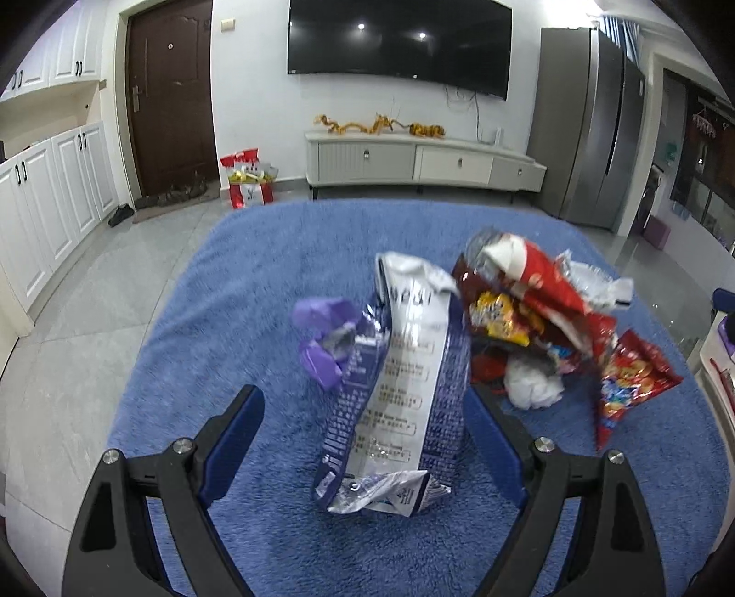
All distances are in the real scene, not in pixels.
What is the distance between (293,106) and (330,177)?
56.2cm

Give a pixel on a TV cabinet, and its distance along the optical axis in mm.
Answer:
(423, 166), 1564 mm

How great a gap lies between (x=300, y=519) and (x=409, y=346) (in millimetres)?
108

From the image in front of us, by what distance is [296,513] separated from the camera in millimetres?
115

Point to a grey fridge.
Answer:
(593, 124)

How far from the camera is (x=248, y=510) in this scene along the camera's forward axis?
0.366 feet

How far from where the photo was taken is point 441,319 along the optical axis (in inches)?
5.48

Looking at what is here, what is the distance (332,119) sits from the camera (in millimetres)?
1489

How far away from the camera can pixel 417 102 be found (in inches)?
58.95

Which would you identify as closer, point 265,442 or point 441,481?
point 441,481

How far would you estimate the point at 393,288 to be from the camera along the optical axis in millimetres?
149

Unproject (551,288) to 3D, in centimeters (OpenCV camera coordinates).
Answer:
(13.2, -1.5, 16.7)

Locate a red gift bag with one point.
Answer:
[248,184]

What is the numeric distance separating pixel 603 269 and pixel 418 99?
1.79 m

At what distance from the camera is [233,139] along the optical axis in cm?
141.8

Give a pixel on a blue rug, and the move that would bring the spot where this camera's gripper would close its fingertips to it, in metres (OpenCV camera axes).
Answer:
(257, 294), offset (-0.093, -0.048, 0.107)

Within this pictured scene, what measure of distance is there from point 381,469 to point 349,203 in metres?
0.35

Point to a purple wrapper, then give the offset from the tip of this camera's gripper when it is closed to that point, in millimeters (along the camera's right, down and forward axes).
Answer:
(322, 340), offset (-22, -18, 23)

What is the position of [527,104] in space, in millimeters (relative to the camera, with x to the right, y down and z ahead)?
(1343, -1691, 1557)

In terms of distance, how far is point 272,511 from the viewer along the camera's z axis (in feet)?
0.37

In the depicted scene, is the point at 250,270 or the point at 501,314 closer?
the point at 501,314
